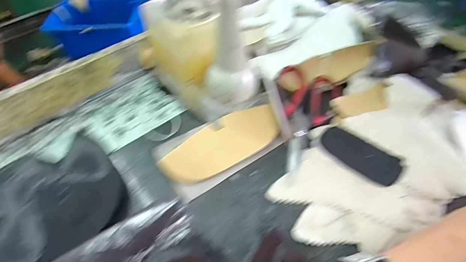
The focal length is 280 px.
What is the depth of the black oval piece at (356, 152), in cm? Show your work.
Edges: (321, 136), (398, 176)
Physical span ~ 11.5 cm
Apparent span = sqrt((398 - 321)**2 + (176 - 136)**2) = 87 px
Distance from the camera = focal length * physical span / apparent span = 280 * 11.5 / 87 = 37.0 cm
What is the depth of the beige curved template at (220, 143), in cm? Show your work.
Edges: (167, 175), (274, 115)
Physical span ~ 15.9 cm
Apparent span = sqrt((274 - 167)**2 + (175 - 115)**2) = 123 px
Distance from the camera = focal length * physical span / apparent span = 280 * 15.9 / 123 = 36.2 cm
